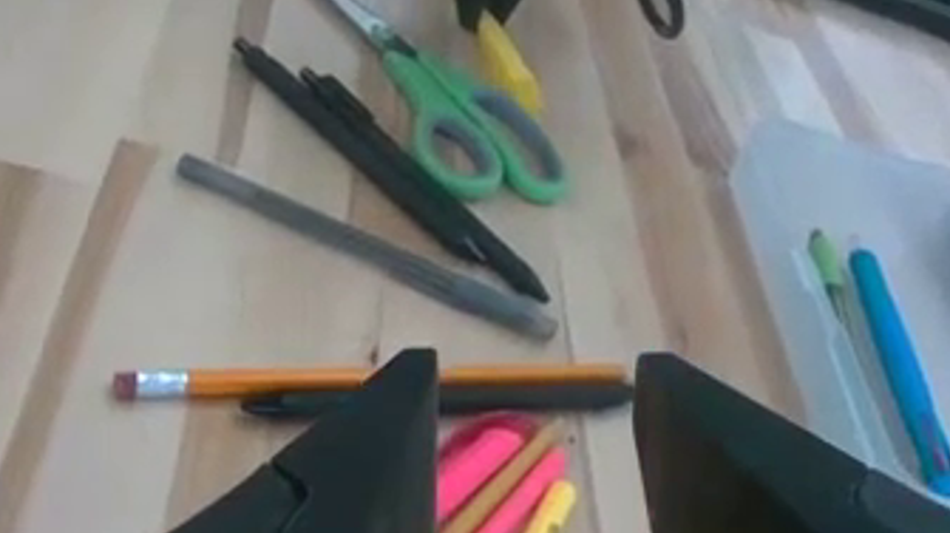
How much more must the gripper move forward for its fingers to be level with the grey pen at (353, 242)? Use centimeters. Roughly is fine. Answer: 22 centimeters
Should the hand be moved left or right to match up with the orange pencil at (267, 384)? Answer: Left
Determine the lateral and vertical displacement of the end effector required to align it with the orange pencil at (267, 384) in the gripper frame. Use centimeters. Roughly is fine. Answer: Left 7 centimeters, down 8 centimeters
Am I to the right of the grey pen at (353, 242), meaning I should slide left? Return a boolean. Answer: True
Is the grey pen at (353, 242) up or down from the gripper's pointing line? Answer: Down
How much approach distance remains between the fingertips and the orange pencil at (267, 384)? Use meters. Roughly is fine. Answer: 0.15 meters
